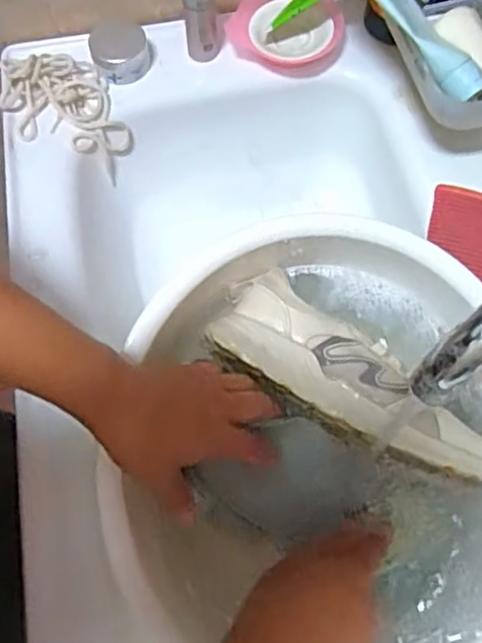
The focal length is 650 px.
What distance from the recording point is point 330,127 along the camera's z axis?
702 mm

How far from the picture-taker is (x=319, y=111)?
68.9cm

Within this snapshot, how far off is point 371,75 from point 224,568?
0.475 metres

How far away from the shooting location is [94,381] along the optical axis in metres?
0.429

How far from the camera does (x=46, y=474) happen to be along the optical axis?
0.517 metres

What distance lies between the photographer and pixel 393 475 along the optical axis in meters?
0.550

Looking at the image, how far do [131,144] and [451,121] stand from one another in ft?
1.091

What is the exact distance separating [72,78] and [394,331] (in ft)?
1.321

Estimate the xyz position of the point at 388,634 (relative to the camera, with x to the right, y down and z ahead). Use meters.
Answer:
(0.108, 0.213, 0.541)

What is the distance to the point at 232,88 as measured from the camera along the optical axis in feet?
2.159

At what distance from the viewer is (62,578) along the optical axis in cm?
51.0

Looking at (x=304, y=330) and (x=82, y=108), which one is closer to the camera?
(x=304, y=330)

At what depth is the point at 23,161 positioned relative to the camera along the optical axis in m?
0.636

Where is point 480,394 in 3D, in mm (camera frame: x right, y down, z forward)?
(203, 54, 575)

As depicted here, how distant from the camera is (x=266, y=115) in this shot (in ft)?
2.256

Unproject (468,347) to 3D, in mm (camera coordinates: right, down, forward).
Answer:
(117, 10, 342)

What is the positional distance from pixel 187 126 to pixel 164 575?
41.1 centimetres

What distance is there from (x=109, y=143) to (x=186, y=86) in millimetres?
100

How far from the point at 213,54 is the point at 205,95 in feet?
0.160
